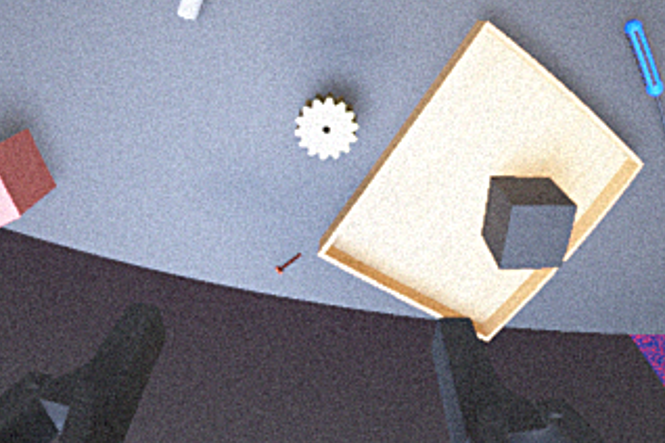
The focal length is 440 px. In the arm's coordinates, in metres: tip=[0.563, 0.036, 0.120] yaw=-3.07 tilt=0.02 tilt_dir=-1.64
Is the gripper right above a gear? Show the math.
Gear: pixel (327, 115)
Going straight down, the gripper lands at: (321, 132)
Error right in the picture ≈ 0.004 m
Error up in the picture ≈ 0.011 m
Picture right, in the arm's axes = (cos(yaw), sin(yaw)) = (cos(-3.07), sin(-3.07)) = (-0.997, -0.072)
Picture up, in the arm's axes = (-sin(yaw), cos(yaw)) = (0.072, -0.997)
Move = error right × picture right + error up × picture up = 0.004 × (-0.997, -0.072) + 0.011 × (0.072, -0.997) = (-0.003, -0.011) m
Goal = tip + move = (0.563, 0.036) + (-0.003, -0.011) = (0.560, 0.025) m
Distance to move = √((-0.003)² + (-0.011)²) = 0.011 m
Lined up (within 0.02 m)? 0.011 < 0.02, so yes
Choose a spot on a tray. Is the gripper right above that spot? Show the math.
Tray: pixel (452, 174)
Going straight down, the gripper lands at: (321, 132)
Error right in the picture ≈ 0.092 m
Error up in the picture ≈ -0.034 m
Picture right, in the arm's axes = (cos(yaw), sin(yaw)) = (cos(-3.07), sin(-3.07)) = (-0.997, -0.072)
Picture up, in the arm's axes = (-sin(yaw), cos(yaw)) = (0.072, -0.997)
Move = error right × picture right + error up × picture up = 0.092 × (-0.997, -0.072) + (-0.034) × (0.072, -0.997) = (-0.094, 0.027) m
Goal = tip + move = (0.563, 0.036) + (-0.094, 0.027) = (0.469, 0.063) m
Distance to move = √((-0.094)² + 0.027²) = 0.098 m
Lined up (within 0.02 m)? 0.098 ≥ 0.02, so no
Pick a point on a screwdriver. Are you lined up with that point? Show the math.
Screwdriver: pixel (649, 72)
Going straight down, the gripper lands at: (321, 132)
Error right in the picture ≈ 0.236 m
Error up in the picture ≈ 0.056 m
Picture right, in the arm's axes = (cos(yaw), sin(yaw)) = (cos(-3.07), sin(-3.07)) = (-0.997, -0.072)
Picture up, in the arm's axes = (-sin(yaw), cos(yaw)) = (0.072, -0.997)
Move = error right × picture right + error up × picture up = 0.236 × (-0.997, -0.072) + 0.056 × (0.072, -0.997) = (-0.231, -0.073) m
Goal = tip + move = (0.563, 0.036) + (-0.231, -0.073) = (0.332, -0.037) m
Distance to move = √((-0.231)² + (-0.073)²) = 0.242 m
Lined up (within 0.02 m)? 0.242 ≥ 0.02, so no
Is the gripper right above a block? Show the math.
Block: pixel (528, 222)
Going straight down, the gripper lands at: (321, 132)
Error right in the picture ≈ 0.133 m
Error up in the picture ≈ -0.046 m
Picture right, in the arm's axes = (cos(yaw), sin(yaw)) = (cos(-3.07), sin(-3.07)) = (-0.997, -0.072)
Picture up, in the arm's axes = (-sin(yaw), cos(yaw)) = (0.072, -0.997)
Move = error right × picture right + error up × picture up = 0.133 × (-0.997, -0.072) + (-0.046) × (0.072, -0.997) = (-0.136, 0.036) m
Goal = tip + move = (0.563, 0.036) + (-0.136, 0.036) = (0.427, 0.072) m
Distance to move = √((-0.136)² + 0.036²) = 0.141 m
Lined up (within 0.02 m)? 0.141 ≥ 0.02, so no
